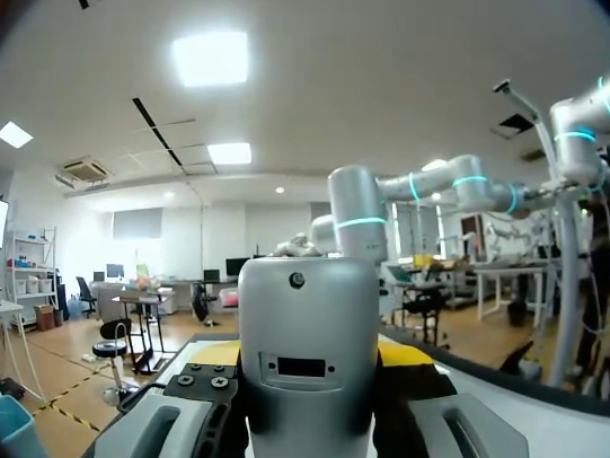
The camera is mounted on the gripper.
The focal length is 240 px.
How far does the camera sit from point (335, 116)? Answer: approximately 2556 mm
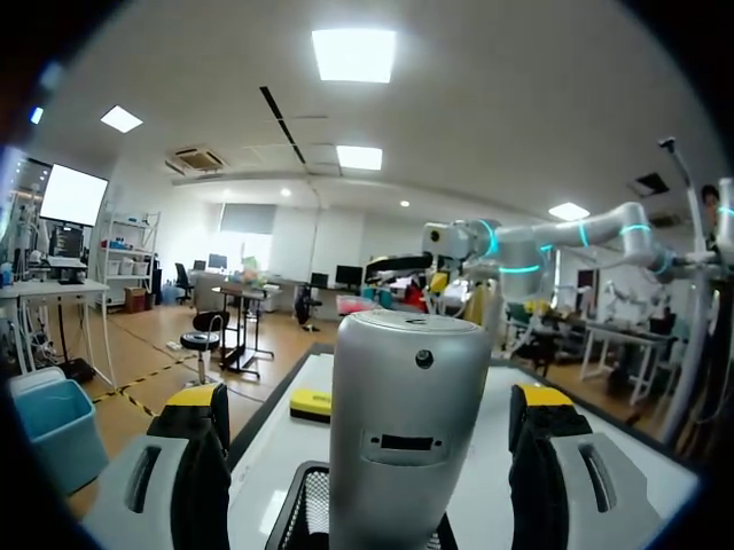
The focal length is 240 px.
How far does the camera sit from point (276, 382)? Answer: approximately 1910 mm
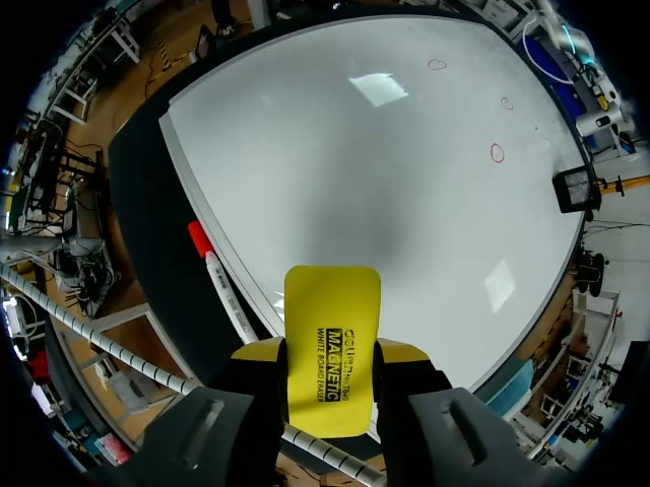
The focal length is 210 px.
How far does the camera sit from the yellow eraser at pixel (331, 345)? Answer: approximately 89 mm
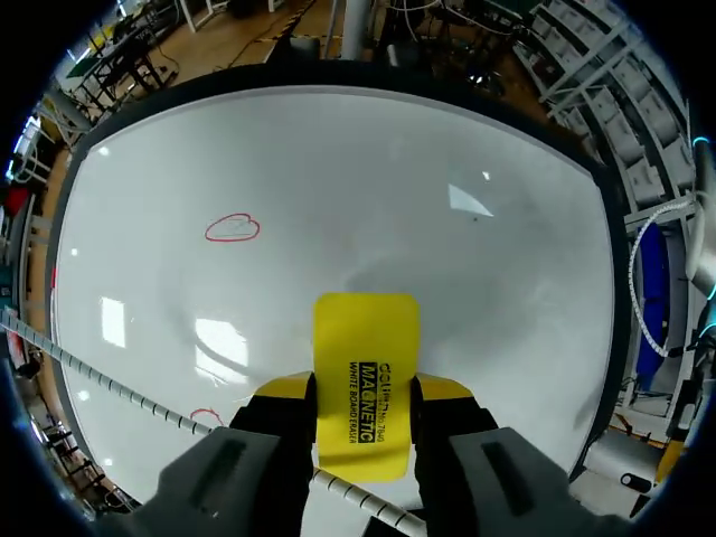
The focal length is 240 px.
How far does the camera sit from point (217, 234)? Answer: approximately 155 mm
